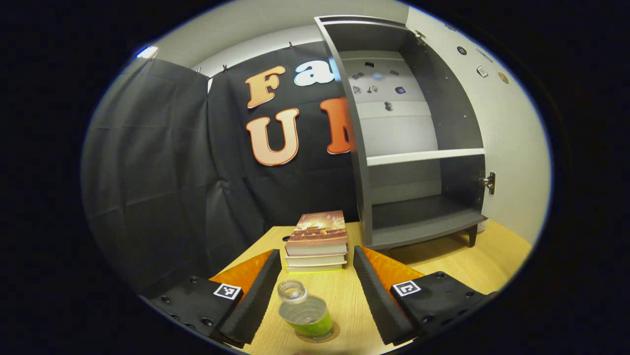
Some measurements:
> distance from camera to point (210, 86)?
Point (210, 86) sits 82.1 centimeters from the camera.
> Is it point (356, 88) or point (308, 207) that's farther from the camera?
Ranking point (356, 88) and point (308, 207) by depth, the farther comes out as point (308, 207).
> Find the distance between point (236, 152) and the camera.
From the lens, point (236, 152) is about 83.2 centimeters away.
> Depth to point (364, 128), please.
From where the picture was taken, point (364, 128) is about 53.6 centimeters away.
